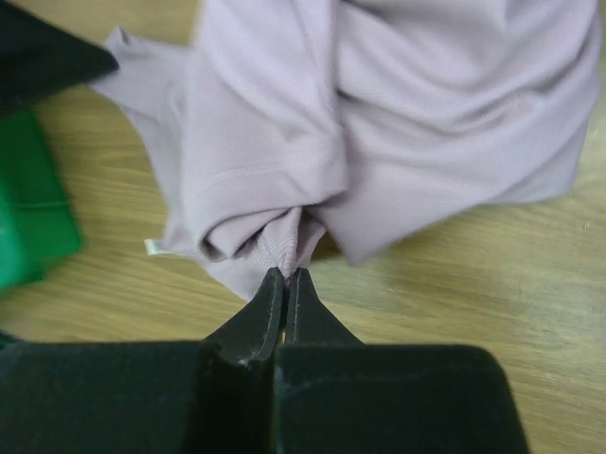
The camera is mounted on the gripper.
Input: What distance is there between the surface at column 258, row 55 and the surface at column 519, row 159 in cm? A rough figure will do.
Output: 12
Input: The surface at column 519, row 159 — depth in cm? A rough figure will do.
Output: 16
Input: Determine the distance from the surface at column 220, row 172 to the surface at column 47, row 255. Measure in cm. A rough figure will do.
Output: 19
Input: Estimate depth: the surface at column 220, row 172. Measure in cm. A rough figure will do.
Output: 17
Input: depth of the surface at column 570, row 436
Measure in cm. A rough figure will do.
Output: 19
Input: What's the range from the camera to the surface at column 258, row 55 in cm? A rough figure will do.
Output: 17
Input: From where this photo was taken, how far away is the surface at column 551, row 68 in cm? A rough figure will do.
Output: 15
